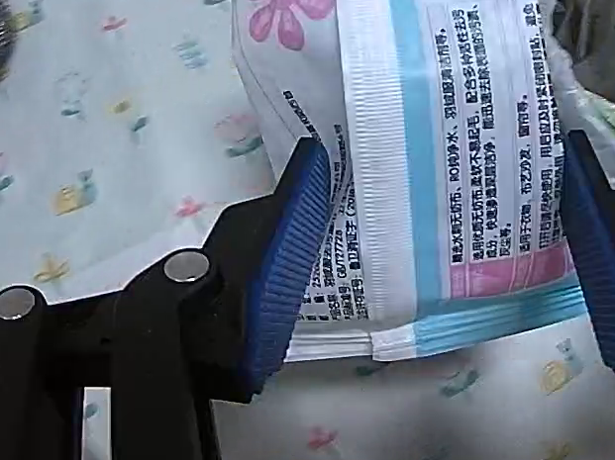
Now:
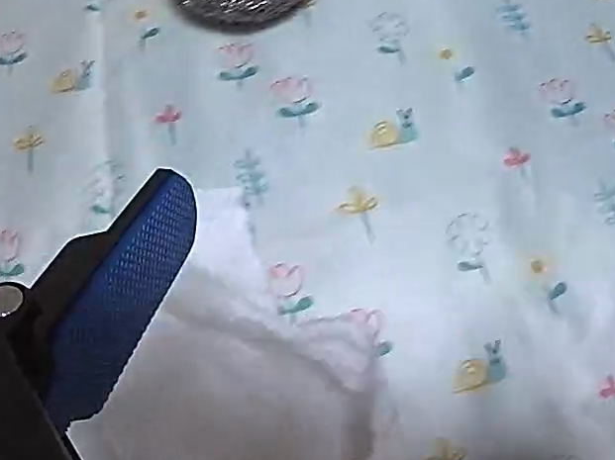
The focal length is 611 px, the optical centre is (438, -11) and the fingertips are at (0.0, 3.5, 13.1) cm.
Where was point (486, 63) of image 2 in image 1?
[162, 110]
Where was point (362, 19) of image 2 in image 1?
[50, 83]
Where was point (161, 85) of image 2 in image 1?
out of view
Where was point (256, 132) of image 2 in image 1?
out of view
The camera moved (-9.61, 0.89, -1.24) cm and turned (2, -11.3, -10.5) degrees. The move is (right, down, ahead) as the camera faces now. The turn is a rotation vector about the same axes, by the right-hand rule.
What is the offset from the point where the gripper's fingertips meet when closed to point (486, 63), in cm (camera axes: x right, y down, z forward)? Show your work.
Match in image 1: (162, 110)
Lens distortion: too large to triangulate
Depth ≈ 26.0 cm
Right of the camera = (x - centre x) × depth / focal length = (486 - 438) × 26.0 / 611 = 2.0 cm
Down from the camera = (y - centre y) × depth / focal length = (63 - (-11)) × 26.0 / 611 = 3.1 cm
From the fingertips = (right, down, depth) - fingertips = (2.0, 3.1, 26.0) - (0.0, 3.5, 13.1) = (2.0, -0.4, 12.9) cm
Would the fingertips close on that exact spot? no
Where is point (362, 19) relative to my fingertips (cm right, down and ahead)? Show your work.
Match in image 1: (50, 83)
Lens distortion: too large to triangulate
Depth ≈ 26.6 cm
Right of the camera = (x - centre x) × depth / focal length = (362 - 438) × 26.6 / 611 = -3.3 cm
Down from the camera = (y - centre y) × depth / focal length = (19 - (-11)) × 26.6 / 611 = 1.3 cm
From the fingertips = (right, down, depth) - fingertips = (-3.3, 1.3, 26.6) - (0.0, 3.5, 13.1) = (-3.3, -2.2, 13.5) cm
Would the fingertips close on that exact spot? no
